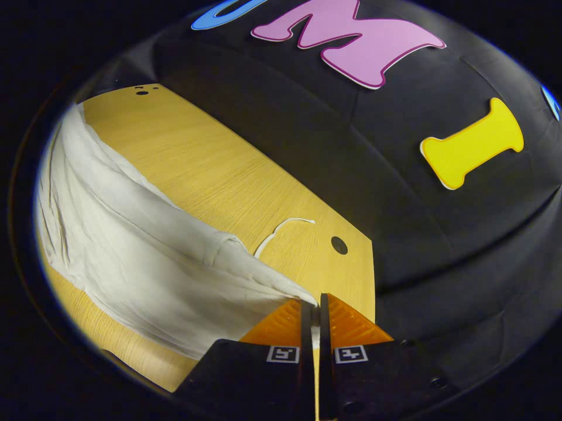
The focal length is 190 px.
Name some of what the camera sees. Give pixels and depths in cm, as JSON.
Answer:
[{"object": "white drawstring", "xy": [263, 245], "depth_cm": 30.0}, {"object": "black cloth booth wall", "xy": [432, 234], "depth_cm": 43.4}, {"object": "table", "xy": [215, 175], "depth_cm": 35.4}]

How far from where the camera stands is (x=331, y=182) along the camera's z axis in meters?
0.48

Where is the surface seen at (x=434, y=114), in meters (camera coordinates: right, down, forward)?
(0.294, -0.225, 0.234)

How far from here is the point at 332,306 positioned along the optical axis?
10.4cm

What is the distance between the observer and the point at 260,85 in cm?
35.9

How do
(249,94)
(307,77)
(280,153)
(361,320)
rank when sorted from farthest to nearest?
(280,153) → (249,94) → (307,77) → (361,320)

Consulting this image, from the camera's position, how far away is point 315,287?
0.30m

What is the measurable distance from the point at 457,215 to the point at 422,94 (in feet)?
1.24

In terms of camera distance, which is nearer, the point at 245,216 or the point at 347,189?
the point at 245,216

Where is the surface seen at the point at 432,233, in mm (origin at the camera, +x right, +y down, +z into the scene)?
(455, 78, 431)

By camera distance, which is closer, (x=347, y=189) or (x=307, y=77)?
(x=307, y=77)

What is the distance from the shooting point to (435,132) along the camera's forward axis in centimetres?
25.9

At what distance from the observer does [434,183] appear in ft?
1.11

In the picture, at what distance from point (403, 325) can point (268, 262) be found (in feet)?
1.80

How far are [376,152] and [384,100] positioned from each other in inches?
5.46

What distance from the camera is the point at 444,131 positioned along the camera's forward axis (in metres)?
0.24

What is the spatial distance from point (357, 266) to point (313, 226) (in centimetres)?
16.1

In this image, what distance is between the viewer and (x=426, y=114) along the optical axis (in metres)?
0.24
